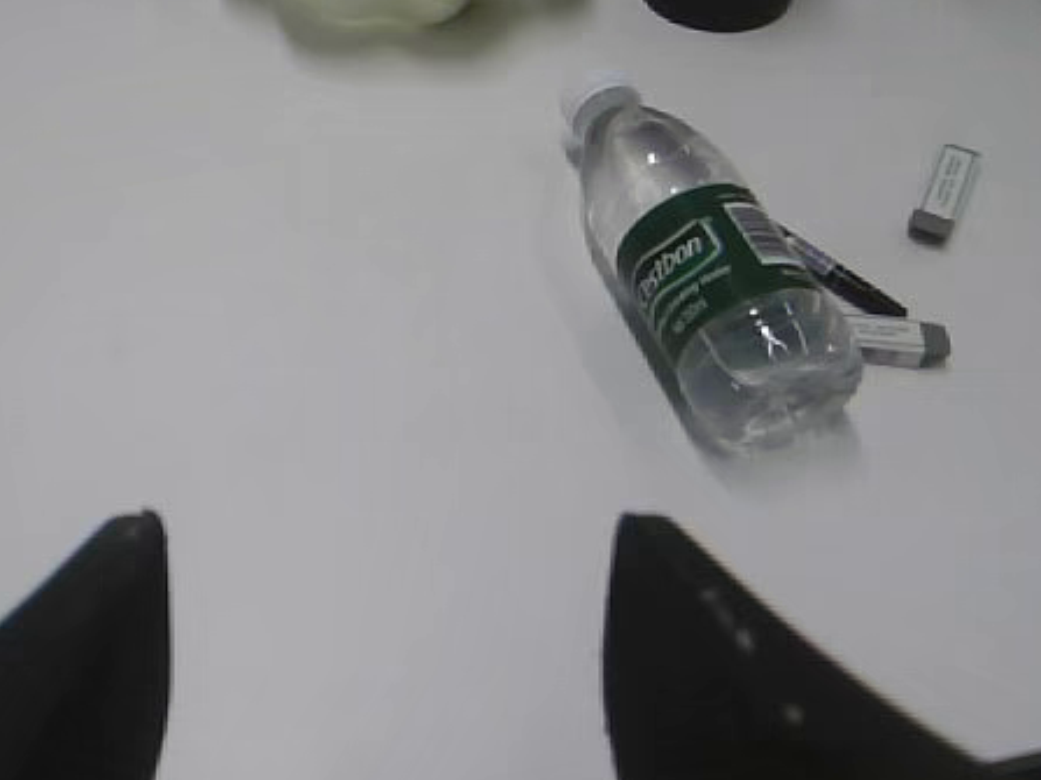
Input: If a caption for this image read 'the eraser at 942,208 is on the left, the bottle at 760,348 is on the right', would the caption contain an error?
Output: yes
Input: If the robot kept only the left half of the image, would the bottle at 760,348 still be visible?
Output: no
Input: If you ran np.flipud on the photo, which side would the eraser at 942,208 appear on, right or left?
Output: right
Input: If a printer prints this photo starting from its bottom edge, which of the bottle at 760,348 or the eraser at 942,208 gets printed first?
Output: the bottle
